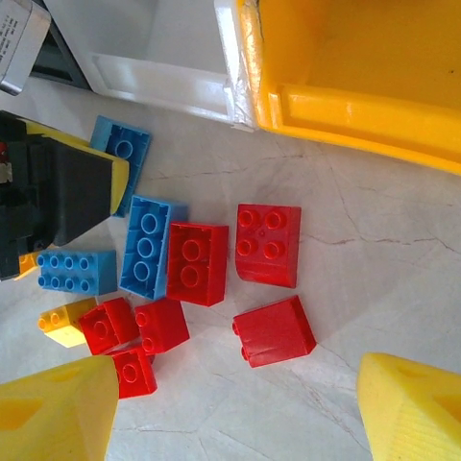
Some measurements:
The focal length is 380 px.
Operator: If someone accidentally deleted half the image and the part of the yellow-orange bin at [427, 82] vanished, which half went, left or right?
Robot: right
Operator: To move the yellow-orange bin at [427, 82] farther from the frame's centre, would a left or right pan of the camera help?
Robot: left
